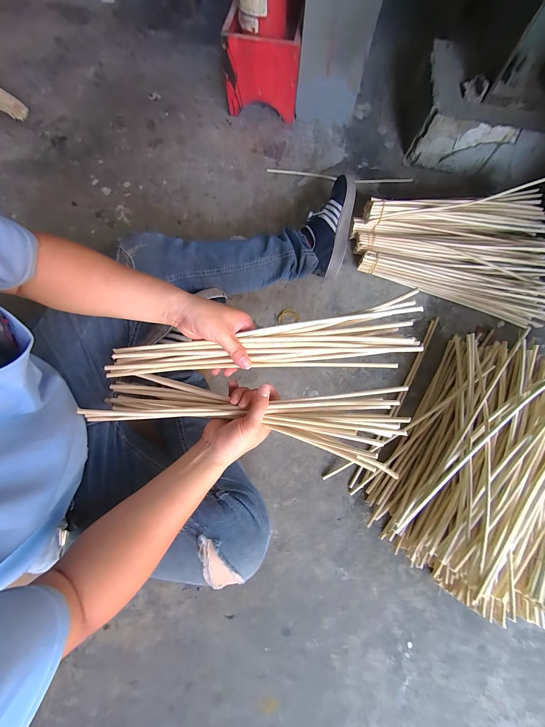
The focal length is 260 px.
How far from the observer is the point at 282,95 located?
766 millimetres

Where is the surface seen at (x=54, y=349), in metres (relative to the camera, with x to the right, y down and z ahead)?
(-0.348, -0.022, 0.407)

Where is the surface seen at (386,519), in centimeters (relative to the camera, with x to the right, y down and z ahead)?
(22.8, 31.1, 50.8)

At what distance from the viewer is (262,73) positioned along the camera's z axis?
2.369ft

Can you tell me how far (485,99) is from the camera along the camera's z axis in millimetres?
685

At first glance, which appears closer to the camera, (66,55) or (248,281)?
(248,281)

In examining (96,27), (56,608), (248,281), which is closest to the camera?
(56,608)

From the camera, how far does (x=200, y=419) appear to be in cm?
48.3

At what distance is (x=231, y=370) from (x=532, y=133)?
1013 millimetres

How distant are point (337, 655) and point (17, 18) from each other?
7.124 feet

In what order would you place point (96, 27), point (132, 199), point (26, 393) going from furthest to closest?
point (96, 27)
point (132, 199)
point (26, 393)

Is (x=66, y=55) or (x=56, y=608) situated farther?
(x=66, y=55)

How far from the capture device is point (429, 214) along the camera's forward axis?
625 mm

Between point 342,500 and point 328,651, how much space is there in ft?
0.790

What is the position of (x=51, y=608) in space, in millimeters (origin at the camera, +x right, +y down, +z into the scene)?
(-196, 218, 227)

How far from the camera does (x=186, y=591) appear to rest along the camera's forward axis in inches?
18.60

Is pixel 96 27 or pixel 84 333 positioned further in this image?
pixel 96 27

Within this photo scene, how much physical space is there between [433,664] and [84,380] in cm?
77.9

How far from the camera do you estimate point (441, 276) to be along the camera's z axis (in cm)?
64.8

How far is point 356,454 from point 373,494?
0.791 feet

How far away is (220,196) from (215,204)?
0.040m

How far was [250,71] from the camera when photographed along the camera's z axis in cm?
72.1

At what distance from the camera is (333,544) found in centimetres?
49.8
